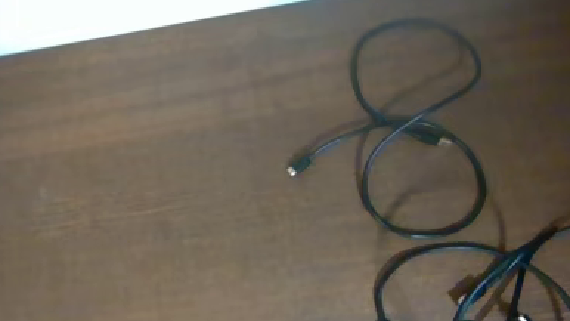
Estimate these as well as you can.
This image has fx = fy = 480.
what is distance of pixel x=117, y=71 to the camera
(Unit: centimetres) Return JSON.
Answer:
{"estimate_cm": 59}
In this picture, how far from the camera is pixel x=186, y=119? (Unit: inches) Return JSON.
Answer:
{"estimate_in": 22}
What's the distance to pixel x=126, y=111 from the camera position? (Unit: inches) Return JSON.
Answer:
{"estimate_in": 22}
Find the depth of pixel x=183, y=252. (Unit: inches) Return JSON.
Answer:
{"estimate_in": 20}
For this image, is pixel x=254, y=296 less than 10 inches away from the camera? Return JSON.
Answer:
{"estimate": false}
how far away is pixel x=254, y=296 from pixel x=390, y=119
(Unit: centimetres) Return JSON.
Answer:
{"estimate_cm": 25}
